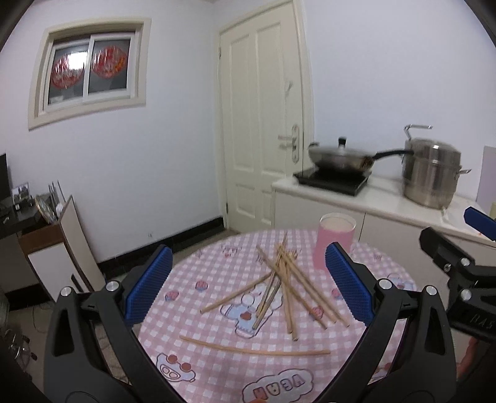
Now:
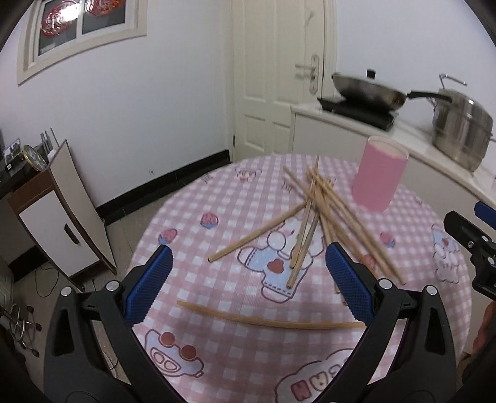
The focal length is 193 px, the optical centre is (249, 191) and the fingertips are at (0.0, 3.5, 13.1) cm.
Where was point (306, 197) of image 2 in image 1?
[272, 268]
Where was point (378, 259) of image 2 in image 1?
[326, 309]
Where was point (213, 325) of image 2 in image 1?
[202, 351]
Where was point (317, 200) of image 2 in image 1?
[280, 271]
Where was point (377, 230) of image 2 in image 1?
[330, 287]
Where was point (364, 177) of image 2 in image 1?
[320, 248]
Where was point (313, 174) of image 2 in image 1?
[279, 250]
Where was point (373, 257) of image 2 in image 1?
[322, 308]
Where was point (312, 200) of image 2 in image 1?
[276, 271]
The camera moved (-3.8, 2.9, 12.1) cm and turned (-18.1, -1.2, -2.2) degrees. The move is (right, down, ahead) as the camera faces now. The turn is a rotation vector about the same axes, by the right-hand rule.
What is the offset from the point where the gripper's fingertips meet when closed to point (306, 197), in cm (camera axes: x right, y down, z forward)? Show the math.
In image 1: (272, 268)
Lens distortion: small
Corrected for the turn = (272, 268) rotated by (18.1, 1.2, 2.2) degrees = (273, 204)
Parallax in x = 273 - 306 = -33 px
Pixels from centre = 273 - 249 = 24 px
Depth = (focal length × move right - pixels from centre × move ahead) / parallax = (193 × (-3.8) - 24 × 12.1) / (-33) = (-733.4 - 290.4) / (-33) = -1023.8 / (-33) = 31.0 cm
Right of the camera ≈ 9.4 cm
Down from the camera ≈ 1.1 cm
From the fingertips = (right, down, depth) - fingertips = (9.4, 1.1, 31.0) - (0.0, 3.5, 13.1) = (9.4, -2.4, 17.9) cm
Is that point where the fingertips would close? no
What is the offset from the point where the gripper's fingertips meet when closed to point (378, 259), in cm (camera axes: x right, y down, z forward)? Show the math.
In image 1: (326, 309)
Lens distortion: too large to triangulate
Depth by eye ≈ 20.6 cm
Right of the camera ≈ 17.6 cm
Down from the camera ≈ 9.3 cm
From the fingertips = (right, down, depth) - fingertips = (17.6, 9.3, 20.6) - (0.0, 3.5, 13.1) = (17.6, 5.8, 7.5) cm
Is that point where the fingertips would close? no
